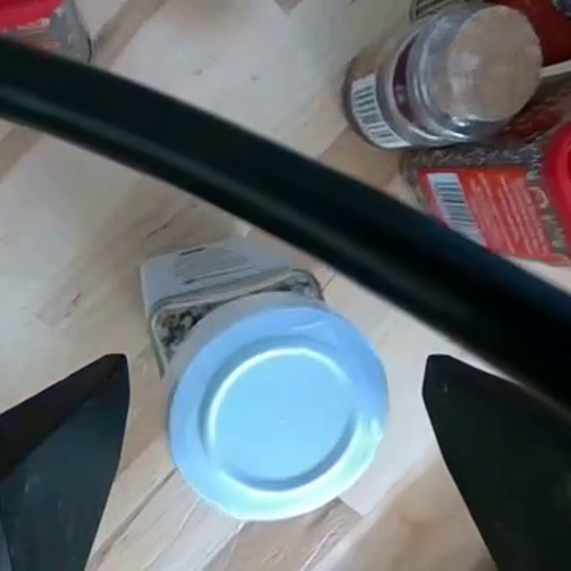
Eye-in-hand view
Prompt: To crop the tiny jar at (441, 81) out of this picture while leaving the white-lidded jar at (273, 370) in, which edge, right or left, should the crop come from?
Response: Right

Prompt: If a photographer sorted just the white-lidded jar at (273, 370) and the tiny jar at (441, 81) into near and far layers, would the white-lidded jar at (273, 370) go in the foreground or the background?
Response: The foreground

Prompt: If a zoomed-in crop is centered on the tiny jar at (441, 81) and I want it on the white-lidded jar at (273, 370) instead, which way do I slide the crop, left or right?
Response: Left

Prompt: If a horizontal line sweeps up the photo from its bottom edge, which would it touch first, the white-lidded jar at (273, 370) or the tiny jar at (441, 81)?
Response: The white-lidded jar

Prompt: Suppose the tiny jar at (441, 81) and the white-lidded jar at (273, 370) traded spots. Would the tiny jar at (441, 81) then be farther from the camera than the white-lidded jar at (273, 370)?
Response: No

